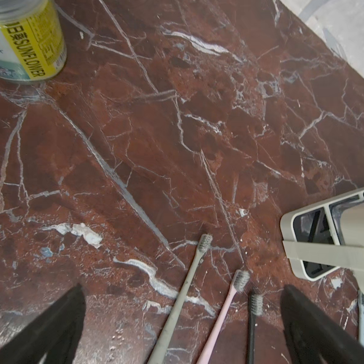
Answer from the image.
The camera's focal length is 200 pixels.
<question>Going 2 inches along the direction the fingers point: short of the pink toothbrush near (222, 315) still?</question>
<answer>Yes</answer>
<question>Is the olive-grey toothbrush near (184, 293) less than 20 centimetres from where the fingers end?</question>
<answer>Yes</answer>
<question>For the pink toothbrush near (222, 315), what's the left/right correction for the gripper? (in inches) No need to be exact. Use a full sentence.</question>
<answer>Laterally, the pink toothbrush near (222, 315) lies away from the gripper tips by 2 inches right.</answer>
